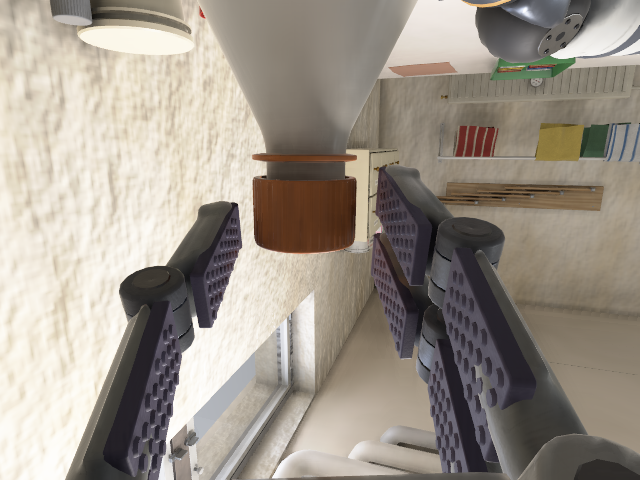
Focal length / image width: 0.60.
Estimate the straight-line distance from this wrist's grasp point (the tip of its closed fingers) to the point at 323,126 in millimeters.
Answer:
39

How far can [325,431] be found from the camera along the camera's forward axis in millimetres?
1379

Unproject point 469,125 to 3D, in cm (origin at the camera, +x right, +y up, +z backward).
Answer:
(89.7, 68.7, -234.8)

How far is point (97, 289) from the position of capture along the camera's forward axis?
0.536 meters

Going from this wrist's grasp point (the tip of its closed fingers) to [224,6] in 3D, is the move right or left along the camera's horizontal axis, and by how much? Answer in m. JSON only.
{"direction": "left", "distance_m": 0.023}

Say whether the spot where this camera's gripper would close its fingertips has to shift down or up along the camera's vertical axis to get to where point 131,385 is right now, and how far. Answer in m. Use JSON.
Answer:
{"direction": "down", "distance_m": 0.023}

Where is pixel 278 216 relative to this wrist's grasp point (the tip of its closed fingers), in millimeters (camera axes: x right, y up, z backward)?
(-8, 9, 14)

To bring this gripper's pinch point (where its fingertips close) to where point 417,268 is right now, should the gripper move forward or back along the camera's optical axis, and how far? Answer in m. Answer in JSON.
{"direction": "back", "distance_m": 0.030}

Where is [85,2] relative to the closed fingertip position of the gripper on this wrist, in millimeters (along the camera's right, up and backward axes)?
(-225, 235, -252)

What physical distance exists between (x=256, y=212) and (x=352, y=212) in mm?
31

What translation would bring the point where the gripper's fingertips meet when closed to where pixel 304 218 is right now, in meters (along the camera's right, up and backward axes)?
(-0.001, 0.009, 0.015)

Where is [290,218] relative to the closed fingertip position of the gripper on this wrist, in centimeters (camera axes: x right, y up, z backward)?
(-0.5, 0.9, 1.5)

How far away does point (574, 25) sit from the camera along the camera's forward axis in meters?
0.249

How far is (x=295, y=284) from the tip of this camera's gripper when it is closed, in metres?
1.148

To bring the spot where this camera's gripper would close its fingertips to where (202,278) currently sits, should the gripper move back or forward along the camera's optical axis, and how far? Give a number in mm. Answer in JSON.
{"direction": "back", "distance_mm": 31}

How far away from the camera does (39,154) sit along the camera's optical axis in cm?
44.8

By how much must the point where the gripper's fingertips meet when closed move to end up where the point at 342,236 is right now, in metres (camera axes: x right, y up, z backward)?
(0.011, 0.003, 0.008)

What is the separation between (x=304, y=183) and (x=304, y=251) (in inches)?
0.80

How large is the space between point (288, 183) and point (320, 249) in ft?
0.072

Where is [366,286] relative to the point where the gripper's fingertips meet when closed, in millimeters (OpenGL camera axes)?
(299, -293, -2357)
